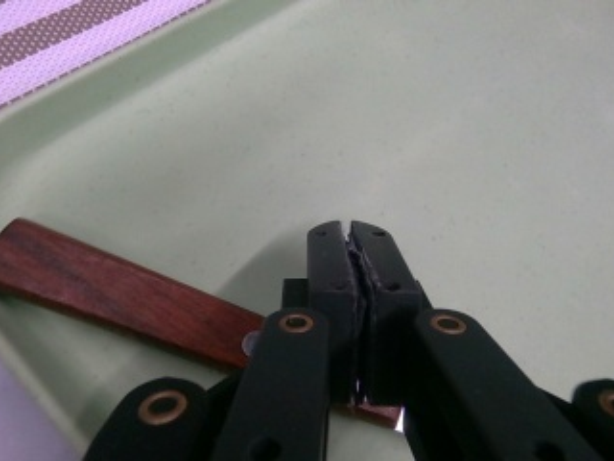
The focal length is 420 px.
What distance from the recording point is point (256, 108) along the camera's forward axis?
0.438 ft

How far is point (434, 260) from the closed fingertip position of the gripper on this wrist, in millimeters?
30

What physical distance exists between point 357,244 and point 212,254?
0.139 ft

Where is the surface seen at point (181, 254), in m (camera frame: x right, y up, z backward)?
(-0.033, -0.006, -0.110)

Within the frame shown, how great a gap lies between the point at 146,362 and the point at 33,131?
0.068 meters

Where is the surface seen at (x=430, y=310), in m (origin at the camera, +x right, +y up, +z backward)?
(0.022, -0.014, -0.074)

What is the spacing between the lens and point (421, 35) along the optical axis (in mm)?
164

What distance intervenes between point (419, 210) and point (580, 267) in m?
0.057

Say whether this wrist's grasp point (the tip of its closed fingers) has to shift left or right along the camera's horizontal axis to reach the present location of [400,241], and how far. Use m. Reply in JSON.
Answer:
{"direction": "right", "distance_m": 0.018}

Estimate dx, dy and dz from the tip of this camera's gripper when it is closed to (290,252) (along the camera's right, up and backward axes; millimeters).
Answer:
(-15, 1, -3)

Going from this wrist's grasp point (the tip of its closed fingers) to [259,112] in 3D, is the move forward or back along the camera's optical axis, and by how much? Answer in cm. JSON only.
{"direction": "forward", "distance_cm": 2.0}

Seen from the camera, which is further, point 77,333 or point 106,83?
point 106,83

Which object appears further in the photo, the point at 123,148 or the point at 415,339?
the point at 123,148

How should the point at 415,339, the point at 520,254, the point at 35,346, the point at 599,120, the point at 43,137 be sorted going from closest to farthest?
the point at 415,339 < the point at 35,346 < the point at 43,137 < the point at 520,254 < the point at 599,120

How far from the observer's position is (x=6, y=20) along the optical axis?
131mm

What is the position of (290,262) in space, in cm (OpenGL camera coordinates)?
(-0.4, -0.9, -11.6)

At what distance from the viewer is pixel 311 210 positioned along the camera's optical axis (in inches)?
4.86

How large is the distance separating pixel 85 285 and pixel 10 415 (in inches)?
1.25

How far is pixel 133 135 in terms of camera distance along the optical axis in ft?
0.397

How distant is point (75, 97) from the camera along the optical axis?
0.375 feet

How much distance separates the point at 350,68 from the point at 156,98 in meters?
0.068

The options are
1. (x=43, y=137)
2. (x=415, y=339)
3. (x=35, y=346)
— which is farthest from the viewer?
(x=43, y=137)

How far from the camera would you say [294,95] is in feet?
0.456

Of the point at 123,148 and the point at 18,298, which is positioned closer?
the point at 18,298

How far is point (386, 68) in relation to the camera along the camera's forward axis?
0.153 meters

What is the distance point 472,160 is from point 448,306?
5.5cm

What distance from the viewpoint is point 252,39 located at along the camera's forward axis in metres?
0.144
